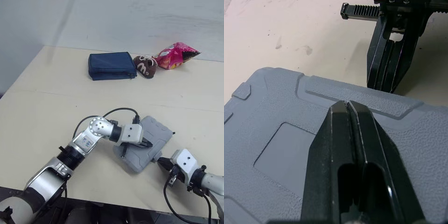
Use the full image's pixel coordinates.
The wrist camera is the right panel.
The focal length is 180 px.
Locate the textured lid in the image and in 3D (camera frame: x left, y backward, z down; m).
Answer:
(257, 140), at (0.047, -0.109, 0.017)

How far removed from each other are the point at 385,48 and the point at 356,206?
11.5 centimetres

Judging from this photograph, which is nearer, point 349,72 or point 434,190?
point 434,190

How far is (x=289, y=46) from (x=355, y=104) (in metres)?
0.167

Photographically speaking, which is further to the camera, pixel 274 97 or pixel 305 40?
pixel 305 40

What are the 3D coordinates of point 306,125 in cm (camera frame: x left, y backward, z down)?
(1.7, -10.8, 0.8)

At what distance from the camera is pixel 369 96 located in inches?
4.31

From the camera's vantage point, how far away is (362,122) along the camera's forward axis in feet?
0.233

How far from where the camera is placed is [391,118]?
9.6 cm

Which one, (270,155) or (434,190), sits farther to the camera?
(270,155)

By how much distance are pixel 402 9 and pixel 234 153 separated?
0.489 ft

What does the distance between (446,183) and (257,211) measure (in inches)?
3.33

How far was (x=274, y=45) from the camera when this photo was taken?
0.231 m

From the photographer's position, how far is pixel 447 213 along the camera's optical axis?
67 mm

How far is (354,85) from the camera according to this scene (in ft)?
0.386

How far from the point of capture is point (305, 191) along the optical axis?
0.183ft

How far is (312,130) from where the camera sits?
0.344 ft

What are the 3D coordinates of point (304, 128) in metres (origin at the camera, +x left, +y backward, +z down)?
(0.019, -0.107, 0.010)
